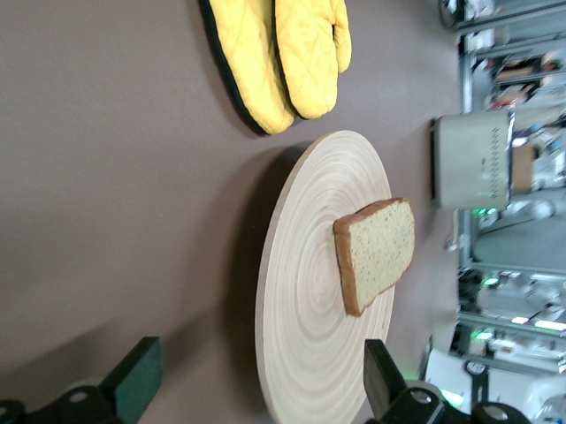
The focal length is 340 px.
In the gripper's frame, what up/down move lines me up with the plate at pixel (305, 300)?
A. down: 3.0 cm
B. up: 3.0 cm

A

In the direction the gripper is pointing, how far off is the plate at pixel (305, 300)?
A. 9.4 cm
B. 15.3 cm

B

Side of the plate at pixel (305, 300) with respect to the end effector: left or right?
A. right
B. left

A

